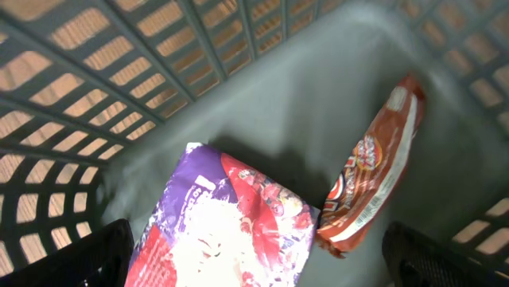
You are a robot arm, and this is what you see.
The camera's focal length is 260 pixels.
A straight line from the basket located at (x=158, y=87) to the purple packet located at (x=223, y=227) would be 12 centimetres long.
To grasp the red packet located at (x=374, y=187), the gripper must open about 5 centimetres.
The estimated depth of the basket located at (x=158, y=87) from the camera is 20 centimetres.
